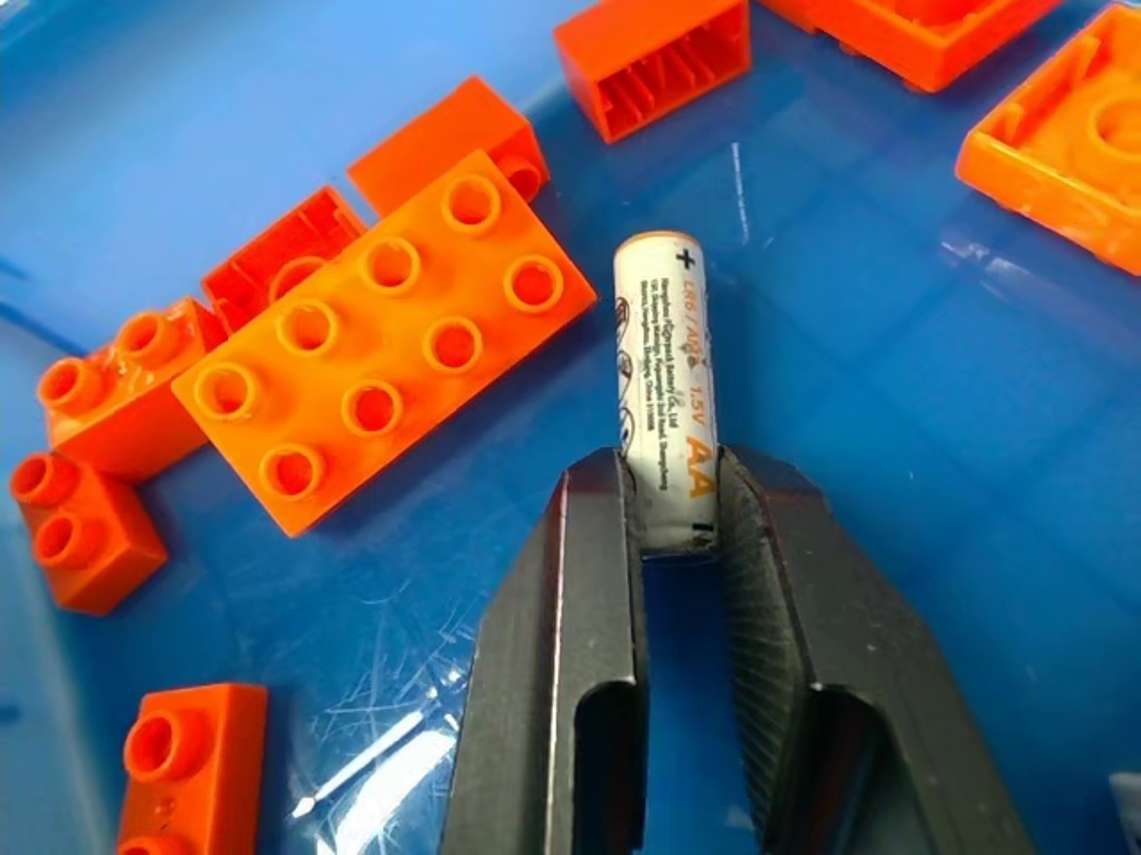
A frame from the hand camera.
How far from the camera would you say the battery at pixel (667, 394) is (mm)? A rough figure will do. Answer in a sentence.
The battery at pixel (667, 394) sits about 97mm away.
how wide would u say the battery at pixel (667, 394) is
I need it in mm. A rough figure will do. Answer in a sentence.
I'd put it at 13mm.
